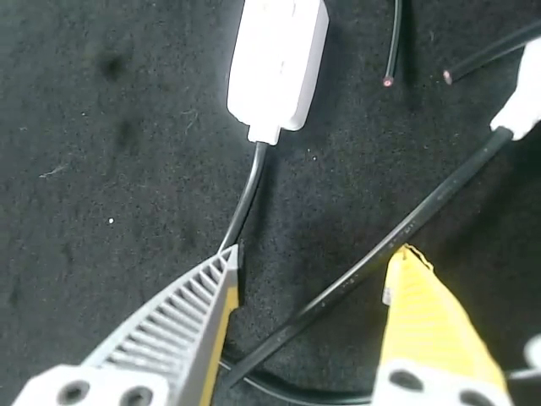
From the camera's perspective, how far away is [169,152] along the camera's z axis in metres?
0.17

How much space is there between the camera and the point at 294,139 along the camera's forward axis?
0.504 ft

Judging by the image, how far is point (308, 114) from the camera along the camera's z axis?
153mm

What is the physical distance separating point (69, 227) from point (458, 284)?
0.17m

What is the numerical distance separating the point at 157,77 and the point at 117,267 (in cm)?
8.9

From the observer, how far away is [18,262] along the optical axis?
0.19 metres

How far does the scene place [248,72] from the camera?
0.470 ft

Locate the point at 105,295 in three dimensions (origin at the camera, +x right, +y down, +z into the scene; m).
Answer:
(-0.070, 0.043, 0.172)

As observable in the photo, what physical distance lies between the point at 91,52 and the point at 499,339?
0.21 meters

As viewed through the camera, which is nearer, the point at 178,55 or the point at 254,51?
the point at 254,51

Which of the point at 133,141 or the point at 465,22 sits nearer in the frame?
the point at 465,22

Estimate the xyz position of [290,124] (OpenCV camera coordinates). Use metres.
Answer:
(0.011, -0.027, 0.144)

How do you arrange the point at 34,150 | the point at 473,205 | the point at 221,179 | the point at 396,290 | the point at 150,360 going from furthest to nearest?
the point at 34,150 > the point at 221,179 > the point at 473,205 > the point at 396,290 > the point at 150,360

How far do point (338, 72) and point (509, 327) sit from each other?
10.7 centimetres

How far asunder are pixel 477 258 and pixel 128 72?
0.17 m

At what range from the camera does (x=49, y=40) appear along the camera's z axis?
0.21m

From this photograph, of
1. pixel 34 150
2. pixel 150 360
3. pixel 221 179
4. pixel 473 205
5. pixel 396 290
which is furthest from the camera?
pixel 34 150

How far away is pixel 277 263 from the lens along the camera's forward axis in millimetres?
148

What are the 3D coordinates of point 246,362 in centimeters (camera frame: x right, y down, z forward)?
(-0.6, 6.1, 14.3)

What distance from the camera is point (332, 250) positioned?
14.2 centimetres

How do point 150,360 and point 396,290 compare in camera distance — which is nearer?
point 150,360

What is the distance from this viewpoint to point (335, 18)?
15.5cm

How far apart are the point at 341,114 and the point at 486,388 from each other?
0.338 feet
